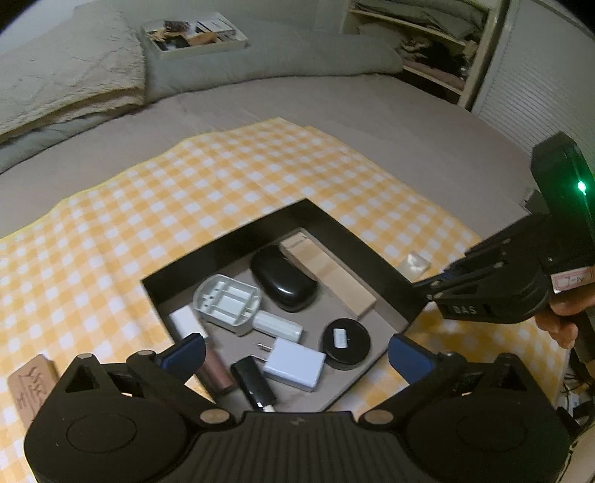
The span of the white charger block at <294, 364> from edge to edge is 0.05 metres.
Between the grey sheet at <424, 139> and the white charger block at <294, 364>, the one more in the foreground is the white charger block.
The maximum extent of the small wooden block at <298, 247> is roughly 0.13 metres.
